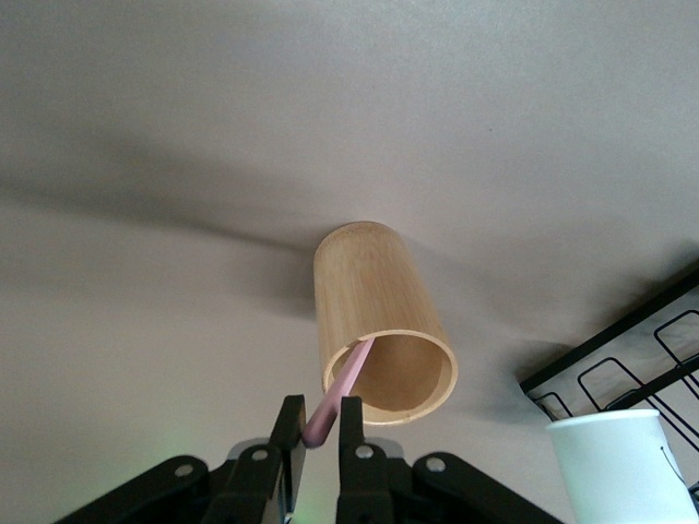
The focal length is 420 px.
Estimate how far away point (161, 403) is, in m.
0.411
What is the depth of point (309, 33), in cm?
25.3
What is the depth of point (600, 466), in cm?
33.3
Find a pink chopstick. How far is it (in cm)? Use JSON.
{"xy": [332, 404], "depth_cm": 16.1}
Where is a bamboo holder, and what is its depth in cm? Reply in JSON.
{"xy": [377, 316], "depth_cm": 23.2}
